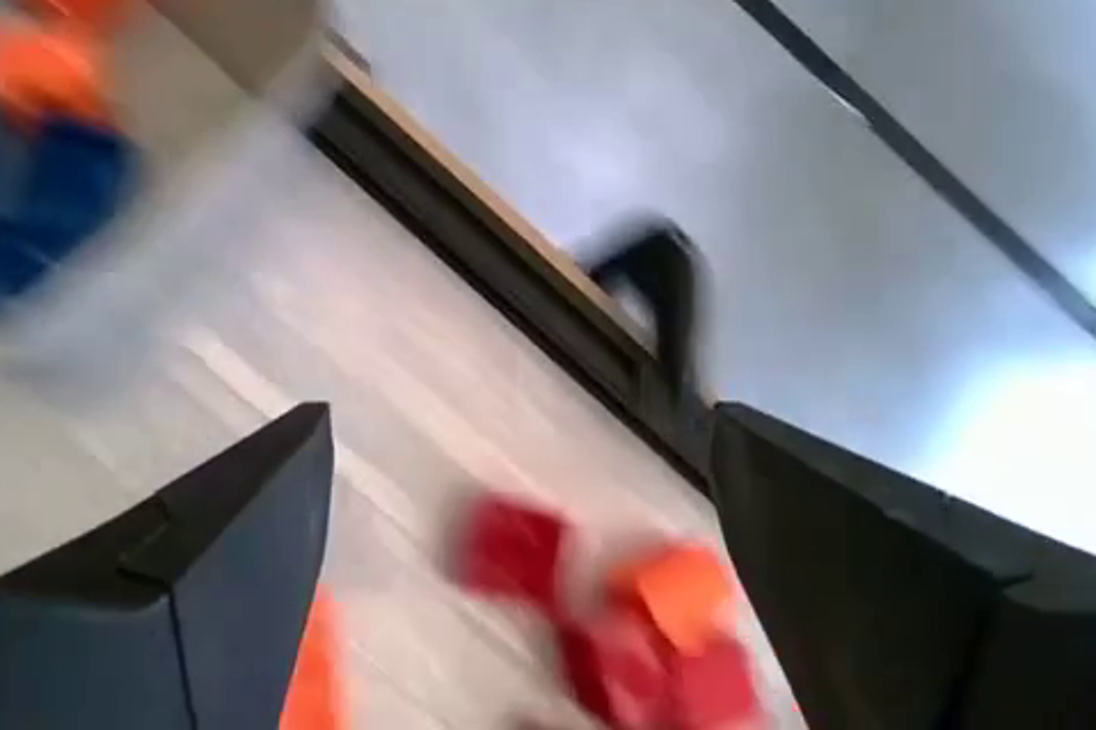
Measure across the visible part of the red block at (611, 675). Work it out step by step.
True span: about 3.3 cm
Opposite edges: (573, 687), (665, 659)
Span in pixels = sqrt((665 - 573)^2 + (687 - 659)^2) = 96 px
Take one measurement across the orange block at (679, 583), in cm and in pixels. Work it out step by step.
True span: about 3.0 cm
Opposite edges: (650, 619), (707, 550)
Span in pixels = sqrt((707 - 650)^2 + (619 - 550)^2) = 89 px
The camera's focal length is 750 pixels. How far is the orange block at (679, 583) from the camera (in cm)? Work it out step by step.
Distance = focal length * true span / span in pixels = 750 * 3.0 / 89 = 25.3 cm
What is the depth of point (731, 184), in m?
1.385
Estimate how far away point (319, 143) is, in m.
0.272
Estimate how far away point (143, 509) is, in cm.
7.3
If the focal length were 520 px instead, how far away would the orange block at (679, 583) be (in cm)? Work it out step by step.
Distance = focal length * true span / span in pixels = 520 * 3.0 / 89 = 17.5 cm
